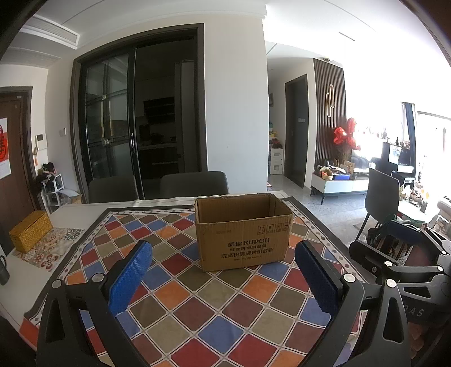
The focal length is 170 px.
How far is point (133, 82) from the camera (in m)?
1.318
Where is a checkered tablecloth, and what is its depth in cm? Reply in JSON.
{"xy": [197, 305], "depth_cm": 32.2}
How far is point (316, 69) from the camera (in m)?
1.933
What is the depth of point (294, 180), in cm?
344.1
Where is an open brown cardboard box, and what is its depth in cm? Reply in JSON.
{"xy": [242, 234], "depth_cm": 38.3}
